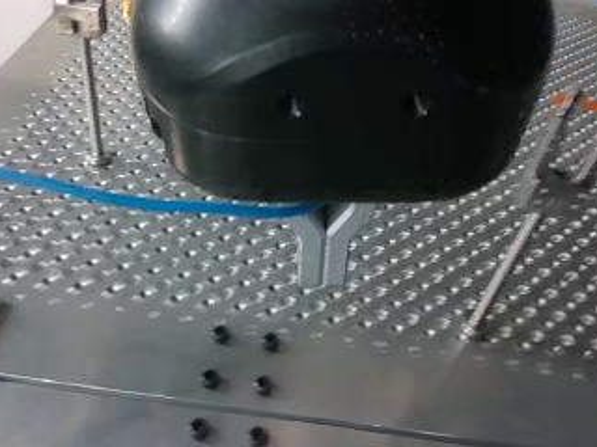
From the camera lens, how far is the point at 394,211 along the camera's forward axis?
0.446 meters

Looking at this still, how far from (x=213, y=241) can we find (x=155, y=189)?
7.1 centimetres

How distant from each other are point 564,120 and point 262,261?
20.3 cm

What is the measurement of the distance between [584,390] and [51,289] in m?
0.327

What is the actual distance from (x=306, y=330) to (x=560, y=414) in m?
0.151

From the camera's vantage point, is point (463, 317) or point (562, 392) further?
point (463, 317)

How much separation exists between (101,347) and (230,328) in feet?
0.245

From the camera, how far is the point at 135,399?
29.8 centimetres

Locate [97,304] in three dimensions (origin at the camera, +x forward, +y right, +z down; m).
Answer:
(0.341, -0.122, 0.049)

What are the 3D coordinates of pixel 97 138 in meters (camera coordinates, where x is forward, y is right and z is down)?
(0.432, -0.154, -0.065)

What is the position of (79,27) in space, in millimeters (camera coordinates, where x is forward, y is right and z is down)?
(366, -142, -127)

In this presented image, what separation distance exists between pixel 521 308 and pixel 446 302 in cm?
5.1

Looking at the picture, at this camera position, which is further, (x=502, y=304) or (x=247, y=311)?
(x=502, y=304)

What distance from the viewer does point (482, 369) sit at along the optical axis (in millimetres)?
343

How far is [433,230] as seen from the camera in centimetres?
43.5

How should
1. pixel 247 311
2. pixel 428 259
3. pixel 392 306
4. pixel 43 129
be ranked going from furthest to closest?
pixel 43 129 > pixel 428 259 > pixel 392 306 > pixel 247 311

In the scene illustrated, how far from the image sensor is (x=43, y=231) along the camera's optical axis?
0.382m

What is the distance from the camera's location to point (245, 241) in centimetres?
39.9

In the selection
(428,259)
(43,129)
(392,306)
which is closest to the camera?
(392,306)

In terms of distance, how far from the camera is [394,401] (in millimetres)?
319

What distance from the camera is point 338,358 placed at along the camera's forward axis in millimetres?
335

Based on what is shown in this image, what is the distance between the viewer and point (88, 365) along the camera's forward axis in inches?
12.16

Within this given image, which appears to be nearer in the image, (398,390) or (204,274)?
(398,390)
